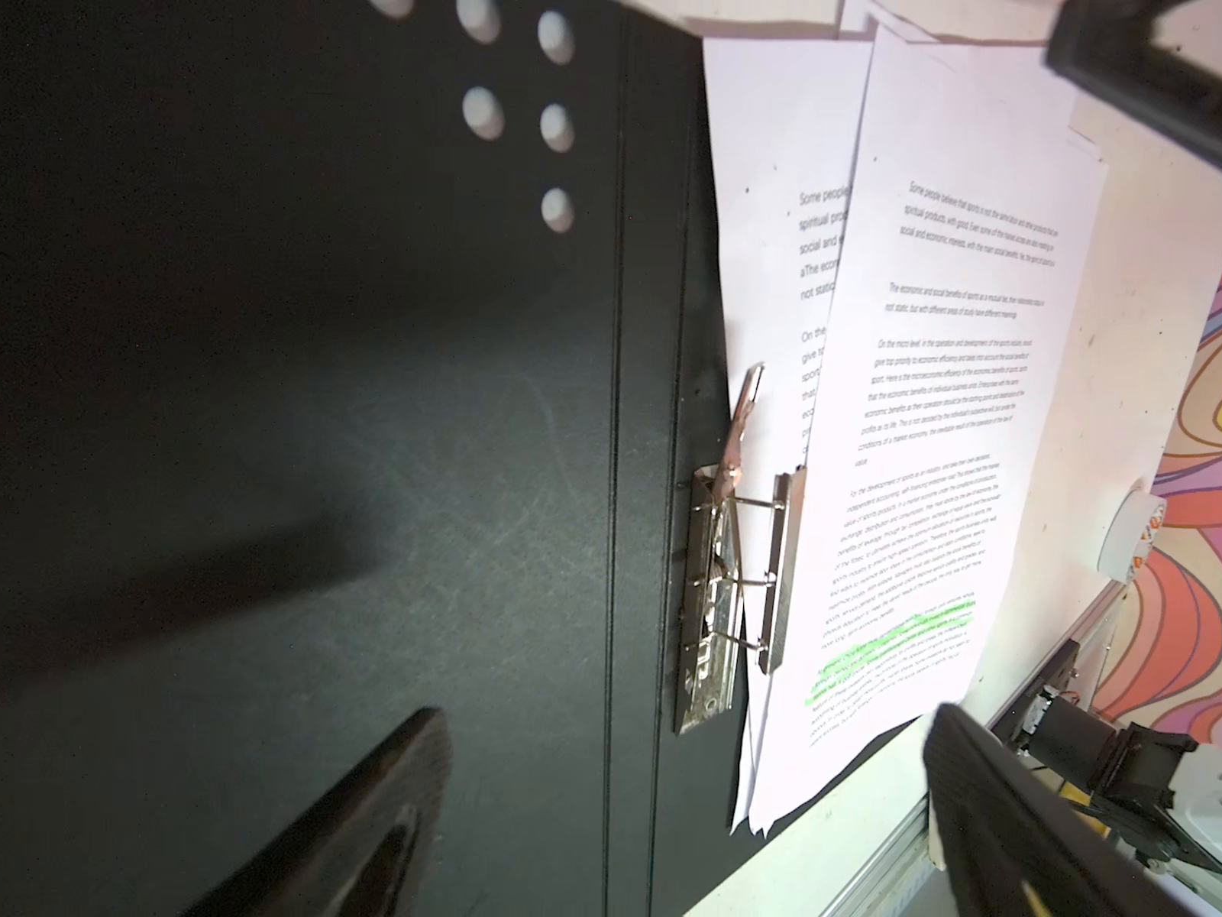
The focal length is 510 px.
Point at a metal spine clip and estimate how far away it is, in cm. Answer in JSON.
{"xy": [712, 641], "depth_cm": 18.4}
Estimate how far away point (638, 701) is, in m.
0.172
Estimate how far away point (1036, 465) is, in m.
0.342
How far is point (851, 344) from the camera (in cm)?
18.3
